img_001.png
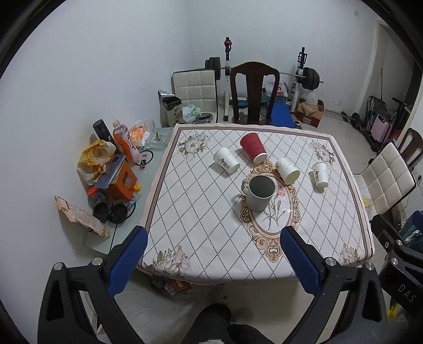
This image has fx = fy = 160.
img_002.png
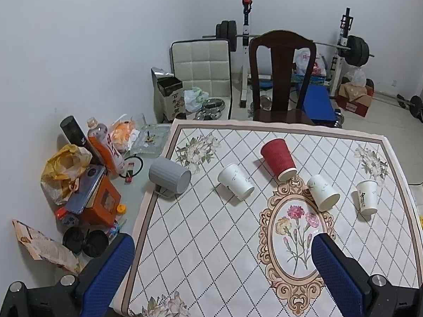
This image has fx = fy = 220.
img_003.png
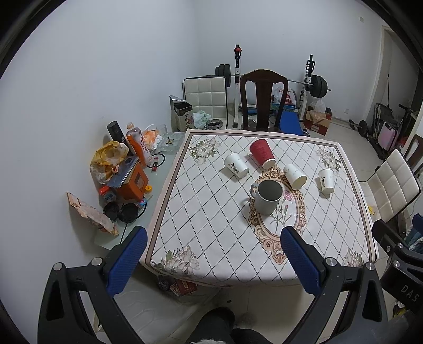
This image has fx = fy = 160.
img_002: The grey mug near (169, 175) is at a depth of 58.9 centimetres.
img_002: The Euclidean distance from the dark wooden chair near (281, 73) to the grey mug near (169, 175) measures 103.5 centimetres.
